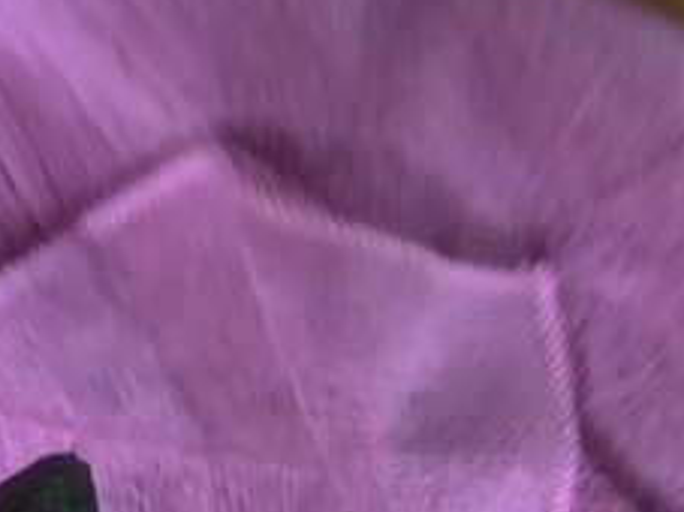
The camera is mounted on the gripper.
Query: From pixel [52, 155], how far is pixel [191, 480]? Measure in centimeters. Return JSON.
Result: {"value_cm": 8.3}
Query: I want to know how far pixel [528, 115] is from the camera. Measure in centimeters. Return JSON.
Result: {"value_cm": 22.4}
Query: Estimate the distance from the camera to pixel [140, 257]. Measure in centimeters. Return JSON.
Result: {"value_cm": 21.5}
